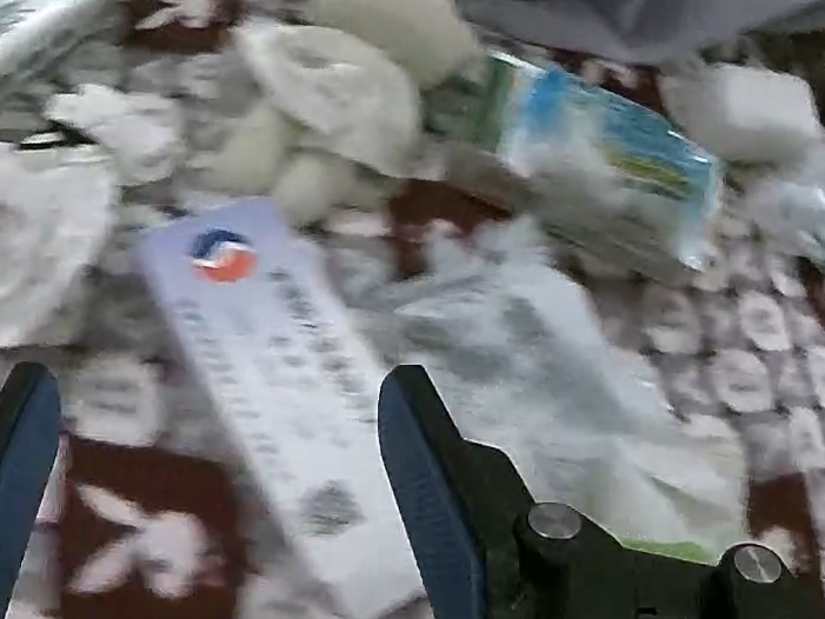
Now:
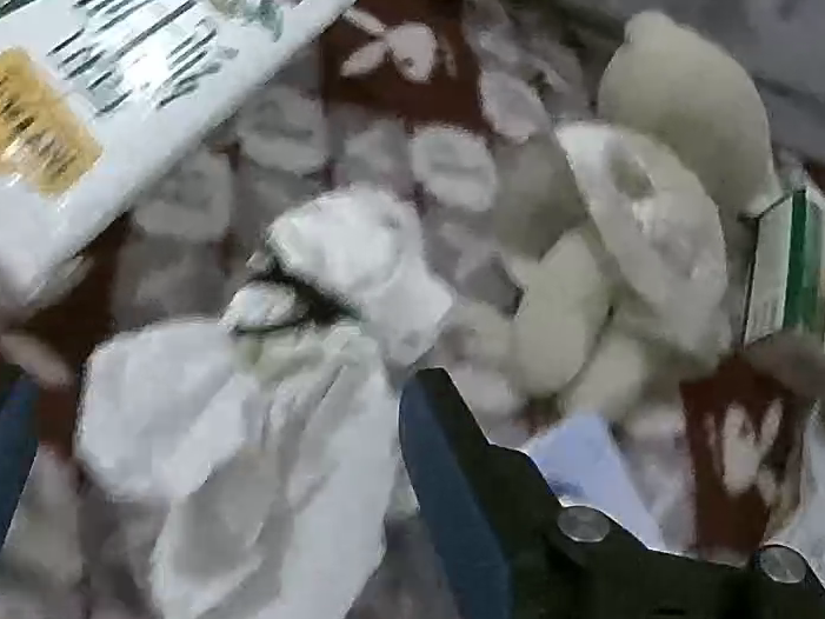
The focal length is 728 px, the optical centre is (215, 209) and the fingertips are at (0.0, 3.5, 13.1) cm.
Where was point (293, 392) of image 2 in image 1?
[49, 177]
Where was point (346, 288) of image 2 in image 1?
[86, 126]
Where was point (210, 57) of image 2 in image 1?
[19, 13]
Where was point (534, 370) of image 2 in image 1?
[240, 185]
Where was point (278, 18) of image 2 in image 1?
out of view
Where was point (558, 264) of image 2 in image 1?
[254, 116]
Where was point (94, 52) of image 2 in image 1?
out of view
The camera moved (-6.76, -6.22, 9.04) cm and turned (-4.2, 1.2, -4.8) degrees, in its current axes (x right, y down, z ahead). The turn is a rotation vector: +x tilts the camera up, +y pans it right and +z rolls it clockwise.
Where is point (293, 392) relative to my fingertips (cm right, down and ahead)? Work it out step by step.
Match in image 1: (49, 177)
Lens distortion: small
With the camera's turn undone = (49, 177) rotated by (4.2, -1.2, 4.8) degrees = (37, 108)
Disparity in y = 108 - 392 = -284 px
Pixels from centre = 108 - 209 = -101 px
Depth = (focal length * move down - pixels from centre * move ahead) / disparity = (728 * (-6.22) - (-101) * 9.04) / (-284) = (-4528.16 - (-913.04)) / (-284) = -3615.12 / (-284) = 12.7 cm
Right of the camera = (x - centre x) * depth / focal length = (293 - 215) * 12.7 / 728 = 1.4 cm
Down from the camera = (y - centre y) * depth / focal length = (392 - 209) * 12.7 / 728 = 3.2 cm
Offset = (right, down, depth) - fingertips = (1.4, 3.2, 12.7) - (0.0, 3.5, 13.1) = (1.4, -0.3, -0.4) cm
Between the fingers? yes
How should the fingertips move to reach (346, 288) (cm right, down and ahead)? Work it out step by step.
Match in image 1: (86, 126)
Lens distortion: small
With the camera's turn undone = (86, 126) rotated by (4.2, -1.2, 4.8) degrees = (78, 60)
Disparity in x = 78 - 346 = -268 px
Pixels from centre = 78 - 215 = -137 px
Depth = (focal length * move right - pixels from centre * move ahead) / disparity = (728 * (-6.76) - (-137) * 9.04) / (-268) = (-4921.28 - (-1238.48)) / (-268) = -3682.8 / (-268) = 13.7 cm
Right of the camera = (x - centre x) * depth / focal length = (346 - 215) * 13.7 / 728 = 2.5 cm
Down from the camera = (y - centre y) * depth / focal length = (288 - 209) * 13.7 / 728 = 1.5 cm
Offset = (right, down, depth) - fingertips = (2.5, 1.5, 13.7) - (0.0, 3.5, 13.1) = (2.5, -2.0, 0.6) cm
Between the fingers? maybe
